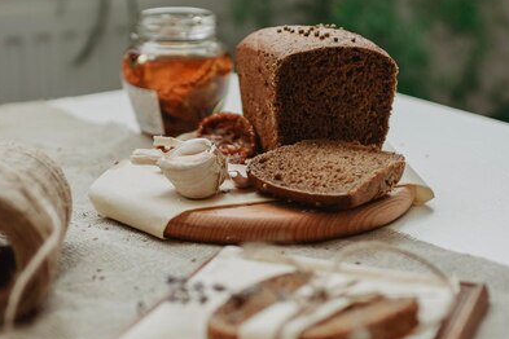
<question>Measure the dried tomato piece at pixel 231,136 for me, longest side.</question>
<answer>Looks like 0.045 metres.</answer>
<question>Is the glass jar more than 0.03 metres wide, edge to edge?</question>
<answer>yes</answer>
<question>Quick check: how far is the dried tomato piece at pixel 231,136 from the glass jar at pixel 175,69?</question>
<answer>I get 0.075 metres.</answer>
